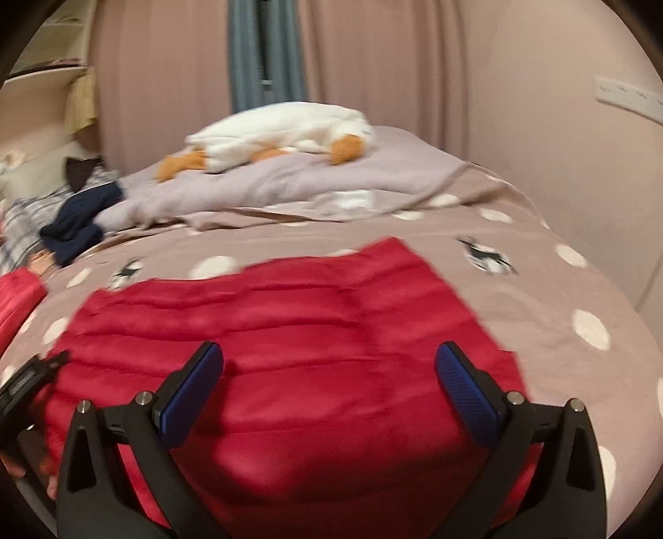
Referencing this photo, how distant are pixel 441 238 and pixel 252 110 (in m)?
0.661

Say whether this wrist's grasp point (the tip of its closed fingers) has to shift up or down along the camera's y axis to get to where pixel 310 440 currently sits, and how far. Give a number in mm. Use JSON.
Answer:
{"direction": "down", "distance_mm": 31}

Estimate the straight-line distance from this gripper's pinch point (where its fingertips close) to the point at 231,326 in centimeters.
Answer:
6.1

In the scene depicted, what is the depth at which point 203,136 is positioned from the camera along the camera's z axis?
1.983ft

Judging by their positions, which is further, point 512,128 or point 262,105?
point 262,105

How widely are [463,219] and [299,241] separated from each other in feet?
0.960

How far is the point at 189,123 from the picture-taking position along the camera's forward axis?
41.89 inches

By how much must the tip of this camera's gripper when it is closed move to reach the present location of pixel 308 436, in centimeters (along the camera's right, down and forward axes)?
(-1.1, 3.0, -4.2)

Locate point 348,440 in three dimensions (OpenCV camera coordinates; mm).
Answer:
(7, 67, 86)

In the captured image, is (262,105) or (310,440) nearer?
(310,440)

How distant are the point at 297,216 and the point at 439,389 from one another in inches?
15.51

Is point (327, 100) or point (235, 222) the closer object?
point (235, 222)

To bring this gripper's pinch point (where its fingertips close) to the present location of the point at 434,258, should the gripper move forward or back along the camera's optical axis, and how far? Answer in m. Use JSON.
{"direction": "forward", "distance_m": 0.191}

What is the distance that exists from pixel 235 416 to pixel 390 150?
0.792 m

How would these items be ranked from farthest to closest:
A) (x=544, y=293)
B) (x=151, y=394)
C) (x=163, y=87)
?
1. (x=163, y=87)
2. (x=544, y=293)
3. (x=151, y=394)

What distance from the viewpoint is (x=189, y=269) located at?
0.352 meters

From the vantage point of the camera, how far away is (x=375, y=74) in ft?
3.154

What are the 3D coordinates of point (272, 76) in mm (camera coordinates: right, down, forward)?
(-292, -960, 970)

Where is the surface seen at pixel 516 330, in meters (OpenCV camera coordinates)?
(0.186, 0.059, 0.205)

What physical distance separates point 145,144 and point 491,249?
1702 millimetres

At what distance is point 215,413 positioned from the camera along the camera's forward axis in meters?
0.094

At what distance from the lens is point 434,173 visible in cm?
50.9

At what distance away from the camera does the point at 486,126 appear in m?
0.933

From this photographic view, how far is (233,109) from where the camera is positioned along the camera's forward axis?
104.6cm

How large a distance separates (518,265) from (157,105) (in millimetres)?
1703

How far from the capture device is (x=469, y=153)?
1.139 m

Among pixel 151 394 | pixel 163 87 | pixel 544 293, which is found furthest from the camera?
pixel 163 87
